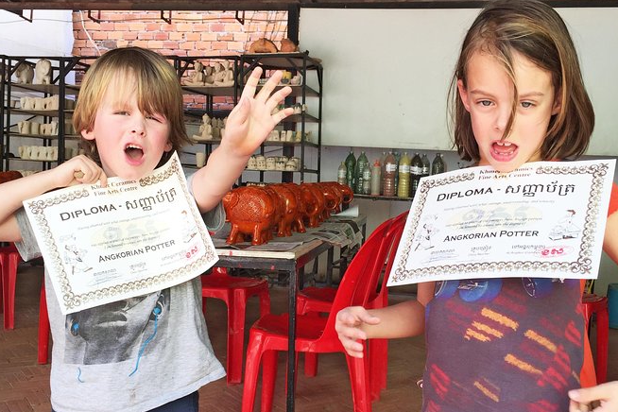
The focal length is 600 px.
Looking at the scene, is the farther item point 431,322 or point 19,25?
point 19,25

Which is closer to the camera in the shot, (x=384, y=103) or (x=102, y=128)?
(x=102, y=128)

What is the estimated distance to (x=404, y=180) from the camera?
239 inches

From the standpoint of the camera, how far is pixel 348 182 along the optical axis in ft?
20.7

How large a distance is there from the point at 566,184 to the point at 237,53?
721 cm

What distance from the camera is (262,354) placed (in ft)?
8.65

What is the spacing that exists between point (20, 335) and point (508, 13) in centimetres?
423

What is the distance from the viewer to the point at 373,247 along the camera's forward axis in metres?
2.52

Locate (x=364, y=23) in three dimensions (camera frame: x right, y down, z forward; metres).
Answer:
(0.58, -1.91, 6.22)

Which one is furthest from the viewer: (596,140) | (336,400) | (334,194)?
(596,140)

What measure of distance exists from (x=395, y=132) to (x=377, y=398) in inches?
137

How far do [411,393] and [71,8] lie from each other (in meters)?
5.56

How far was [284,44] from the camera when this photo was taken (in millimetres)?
5788

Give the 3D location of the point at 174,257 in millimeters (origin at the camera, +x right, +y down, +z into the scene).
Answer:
(-293, 112, 1294)

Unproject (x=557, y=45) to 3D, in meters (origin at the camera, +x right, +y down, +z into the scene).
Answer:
(0.42, -0.27, 1.02)

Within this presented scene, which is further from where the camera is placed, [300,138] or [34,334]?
[300,138]

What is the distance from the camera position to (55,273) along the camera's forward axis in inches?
48.2

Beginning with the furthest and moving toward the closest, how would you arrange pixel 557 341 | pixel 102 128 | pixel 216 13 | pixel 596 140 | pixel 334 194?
pixel 216 13, pixel 596 140, pixel 334 194, pixel 102 128, pixel 557 341

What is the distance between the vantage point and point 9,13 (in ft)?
27.0

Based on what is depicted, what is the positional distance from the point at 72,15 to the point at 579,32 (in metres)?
6.62

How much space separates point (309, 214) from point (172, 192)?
2.43 m

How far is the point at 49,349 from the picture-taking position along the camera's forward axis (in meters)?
3.82

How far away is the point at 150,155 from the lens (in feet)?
4.18
